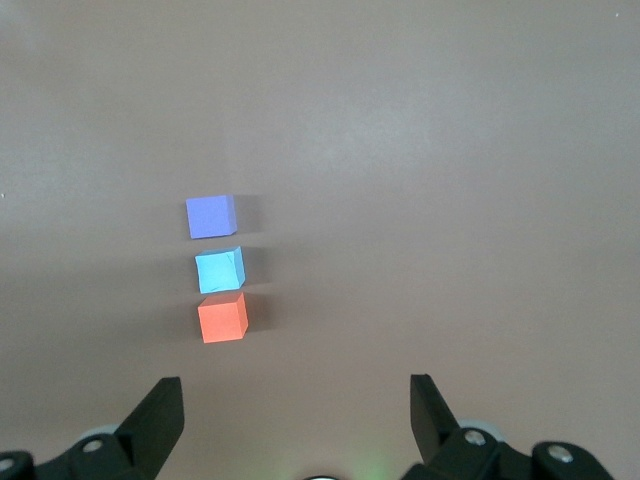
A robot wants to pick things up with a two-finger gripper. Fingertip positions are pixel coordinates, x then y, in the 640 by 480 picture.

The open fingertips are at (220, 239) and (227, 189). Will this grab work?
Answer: Yes

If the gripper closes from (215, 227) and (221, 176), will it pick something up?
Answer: No

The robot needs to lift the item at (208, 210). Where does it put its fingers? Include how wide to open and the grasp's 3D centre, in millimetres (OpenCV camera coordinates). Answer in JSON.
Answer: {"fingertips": [[212, 190], [222, 239]], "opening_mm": 78, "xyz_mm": [-166, -41, 610]}

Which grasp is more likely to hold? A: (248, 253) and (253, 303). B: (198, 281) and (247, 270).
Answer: B

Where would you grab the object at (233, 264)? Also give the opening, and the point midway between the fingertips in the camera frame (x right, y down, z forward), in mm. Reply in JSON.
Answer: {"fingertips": [[219, 242], [225, 293]], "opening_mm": 84, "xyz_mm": [-162, 43, 624]}

